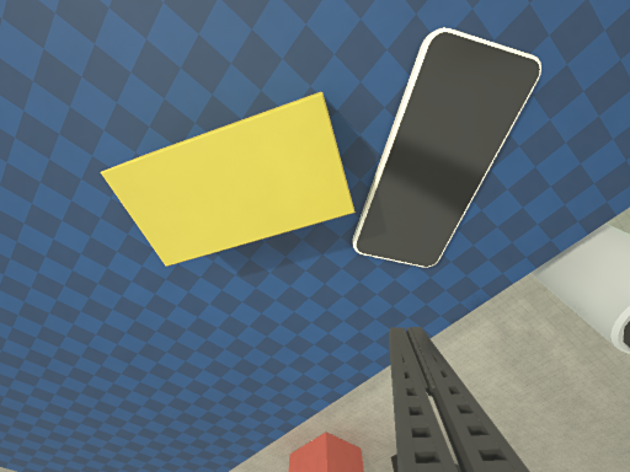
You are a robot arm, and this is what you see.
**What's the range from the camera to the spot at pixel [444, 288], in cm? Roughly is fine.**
24 cm

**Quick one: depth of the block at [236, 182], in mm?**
145 mm

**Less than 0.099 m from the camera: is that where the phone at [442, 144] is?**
nope

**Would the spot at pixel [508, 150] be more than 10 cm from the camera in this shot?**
yep

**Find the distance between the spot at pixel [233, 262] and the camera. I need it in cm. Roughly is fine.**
22 cm

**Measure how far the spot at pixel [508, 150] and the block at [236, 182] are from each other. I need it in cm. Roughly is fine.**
18 cm

